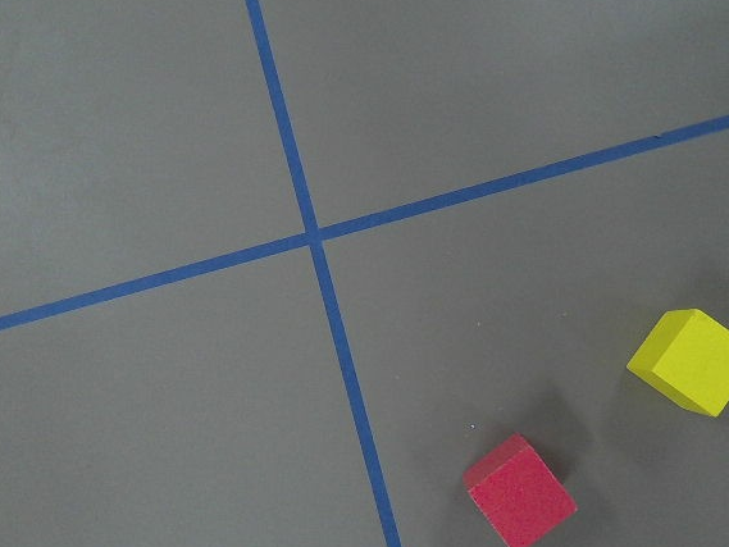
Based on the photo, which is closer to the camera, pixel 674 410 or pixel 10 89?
pixel 674 410

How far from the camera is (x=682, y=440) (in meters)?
0.418

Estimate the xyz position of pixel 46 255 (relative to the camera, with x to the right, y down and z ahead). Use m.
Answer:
(-0.248, -0.014, 0.471)

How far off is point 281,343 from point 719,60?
39.4cm

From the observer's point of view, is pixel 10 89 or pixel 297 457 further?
pixel 10 89

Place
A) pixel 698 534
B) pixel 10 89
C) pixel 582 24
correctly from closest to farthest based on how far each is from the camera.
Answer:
pixel 698 534 → pixel 582 24 → pixel 10 89

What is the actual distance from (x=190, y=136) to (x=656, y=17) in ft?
1.218

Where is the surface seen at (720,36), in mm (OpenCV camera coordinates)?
(270, -180, 445)

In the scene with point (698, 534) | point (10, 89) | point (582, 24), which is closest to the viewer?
point (698, 534)

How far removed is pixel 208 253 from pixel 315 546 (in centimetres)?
23.3

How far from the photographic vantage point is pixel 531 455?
0.379 metres

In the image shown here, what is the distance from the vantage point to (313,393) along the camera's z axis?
0.443m

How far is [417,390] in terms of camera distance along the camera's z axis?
1.435ft

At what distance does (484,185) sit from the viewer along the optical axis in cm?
44.8

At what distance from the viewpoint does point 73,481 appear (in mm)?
452

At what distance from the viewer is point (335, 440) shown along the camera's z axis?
0.439 m

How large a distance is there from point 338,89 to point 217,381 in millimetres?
243

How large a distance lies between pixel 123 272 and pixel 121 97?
13.9 centimetres

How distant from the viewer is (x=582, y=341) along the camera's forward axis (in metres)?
0.431

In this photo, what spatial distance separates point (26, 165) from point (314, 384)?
0.947 ft

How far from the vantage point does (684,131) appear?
1.439 feet

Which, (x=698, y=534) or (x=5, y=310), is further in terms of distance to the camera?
(x=5, y=310)

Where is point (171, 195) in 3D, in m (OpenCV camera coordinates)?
(-0.150, -0.061, 0.467)
